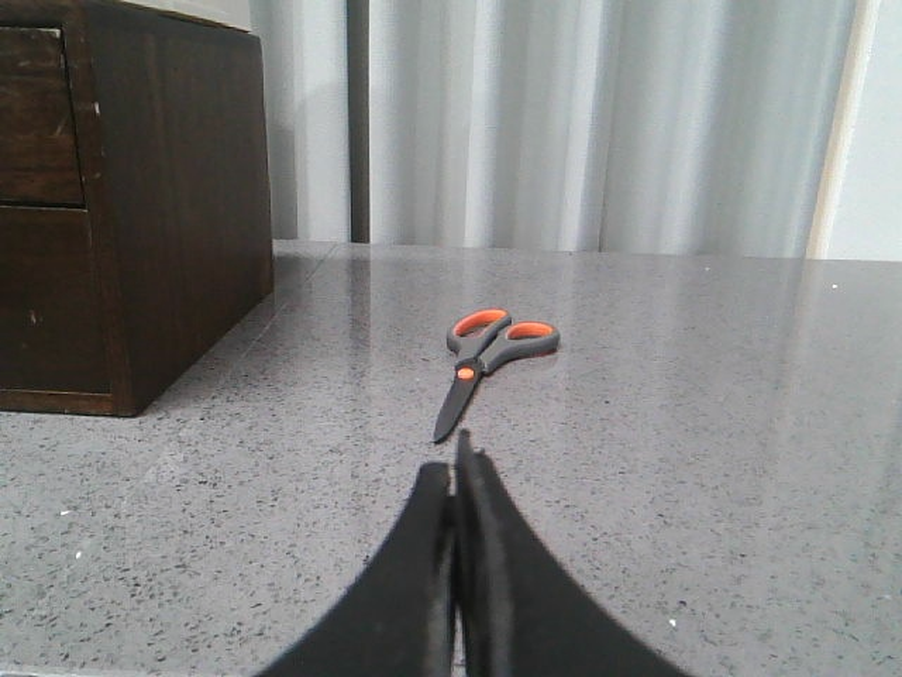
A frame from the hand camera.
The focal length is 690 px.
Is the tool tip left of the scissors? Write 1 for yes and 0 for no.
1
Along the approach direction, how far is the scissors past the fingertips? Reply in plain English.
31.8 centimetres or so.
